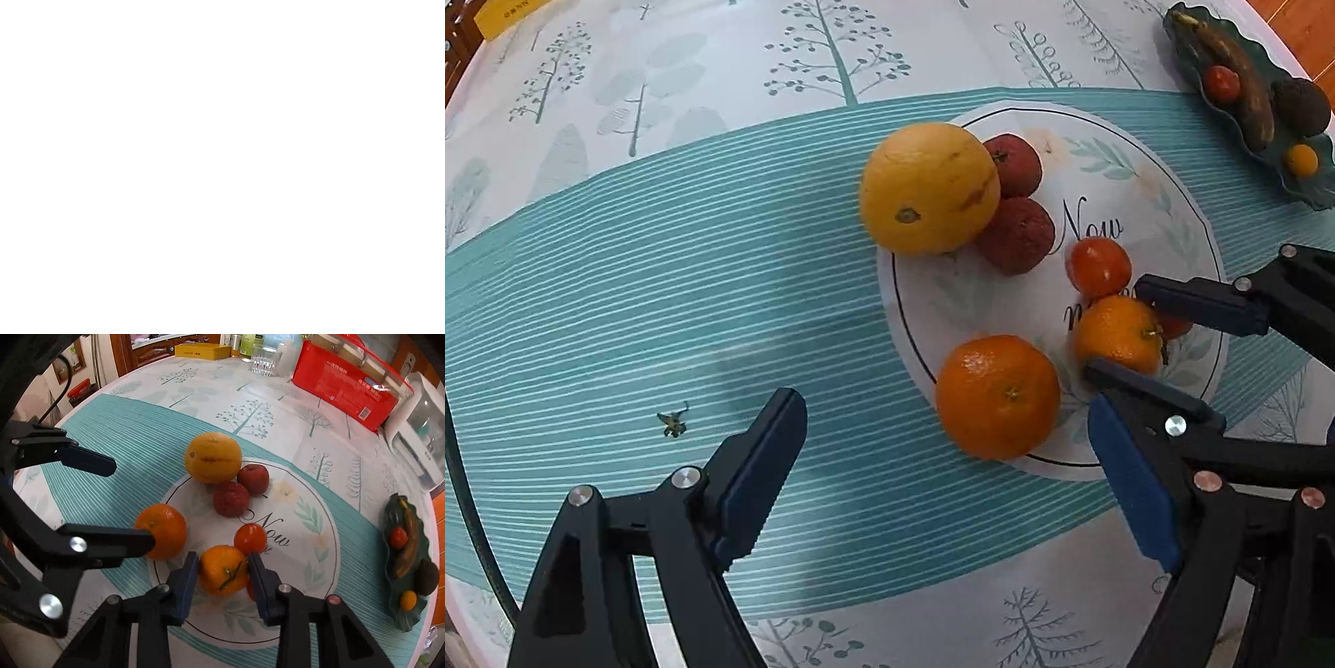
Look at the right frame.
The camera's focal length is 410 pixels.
1. Straight-line distance, the big yellow fruit at (928, 186) to the larger orange at (999, 399)? A rough figure will do.
7 centimeters
2. Can I get the width of the big yellow fruit at (928, 186)? A rough figure will do.
5 centimeters
3. Quick one: is the larger orange at (999, 399) under 9 centimeters wide?
yes
4. Please report the distance between the lens and the big yellow fruit at (928, 186). A rough figure will do.
14 centimeters
